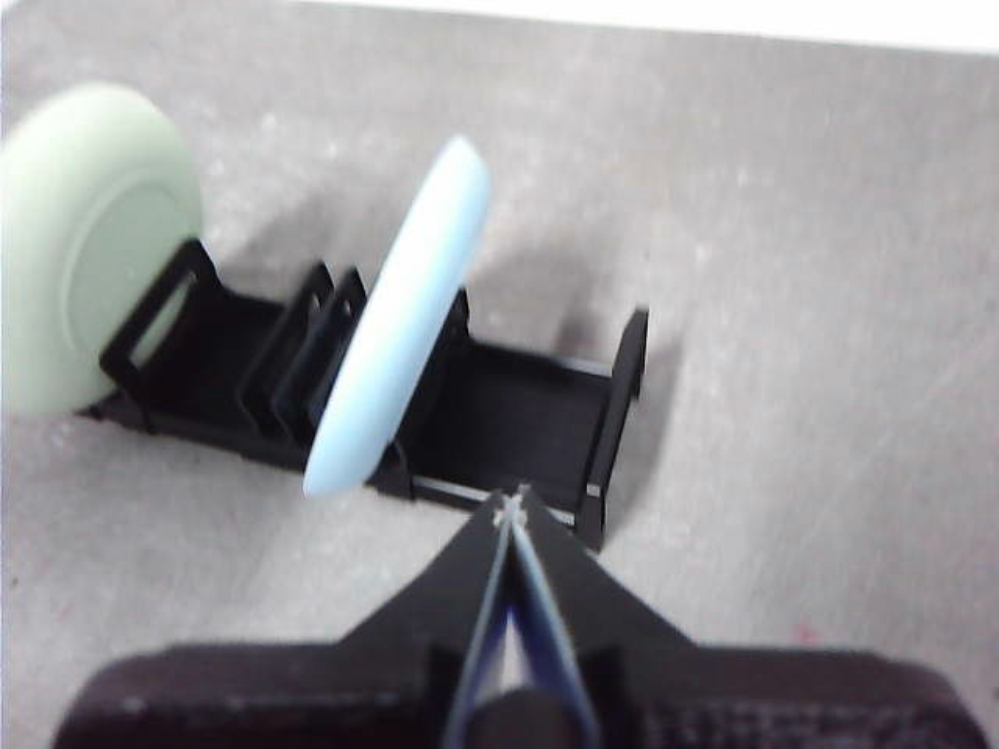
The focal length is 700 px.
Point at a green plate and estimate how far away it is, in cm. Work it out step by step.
Location: (92, 237)
Edge pixels: (101, 83), (101, 400)
Size in pixels = 400 - 83 = 317 px
True size ≈ 18.7 cm
Distance from the camera = focal length × true size / size in pixels = 700 × 18.7 / 317 = 41.3 cm
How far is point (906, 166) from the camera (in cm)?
53.9
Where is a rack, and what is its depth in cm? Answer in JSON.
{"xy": [515, 409], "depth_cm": 45.0}
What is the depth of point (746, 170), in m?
0.555
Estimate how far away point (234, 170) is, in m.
0.617
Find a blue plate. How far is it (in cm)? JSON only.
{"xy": [398, 320], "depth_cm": 28.2}
